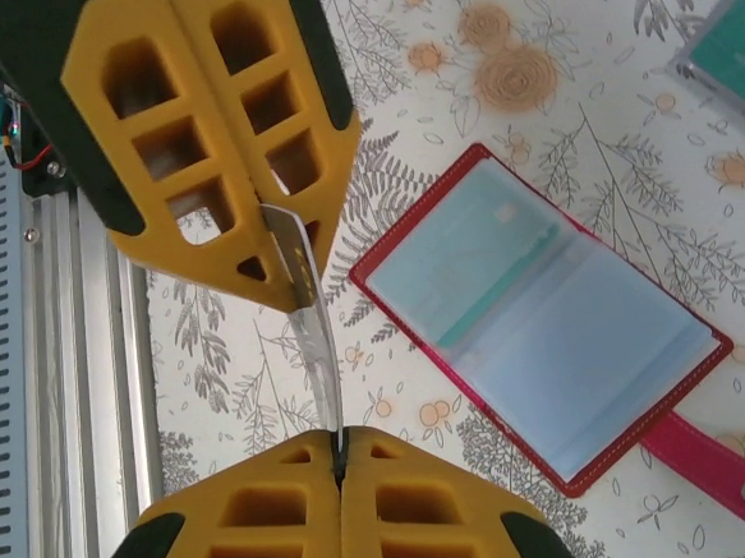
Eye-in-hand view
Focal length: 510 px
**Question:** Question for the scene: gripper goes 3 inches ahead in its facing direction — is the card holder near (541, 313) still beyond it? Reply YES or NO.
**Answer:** YES

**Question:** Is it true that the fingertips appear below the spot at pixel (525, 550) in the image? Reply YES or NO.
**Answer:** NO

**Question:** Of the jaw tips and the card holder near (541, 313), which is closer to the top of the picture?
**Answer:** the card holder near (541, 313)

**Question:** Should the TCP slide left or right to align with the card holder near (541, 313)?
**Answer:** right

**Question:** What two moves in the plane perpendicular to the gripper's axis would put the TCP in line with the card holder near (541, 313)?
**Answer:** right by 4.0 inches, then down by 2.3 inches

